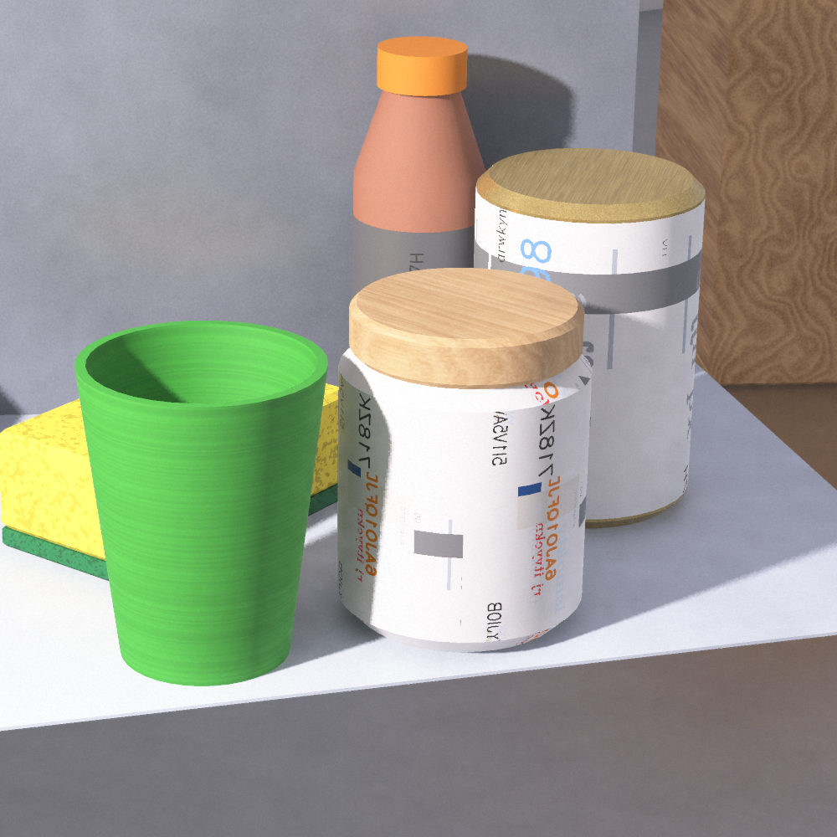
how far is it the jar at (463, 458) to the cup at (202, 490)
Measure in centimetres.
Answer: 7.6 centimetres
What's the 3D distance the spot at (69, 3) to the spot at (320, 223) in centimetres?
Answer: 11.6 centimetres
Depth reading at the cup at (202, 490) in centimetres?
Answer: 70.4 centimetres
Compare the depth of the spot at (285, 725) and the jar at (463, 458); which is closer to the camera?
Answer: the jar at (463, 458)
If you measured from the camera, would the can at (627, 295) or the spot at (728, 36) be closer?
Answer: the can at (627, 295)
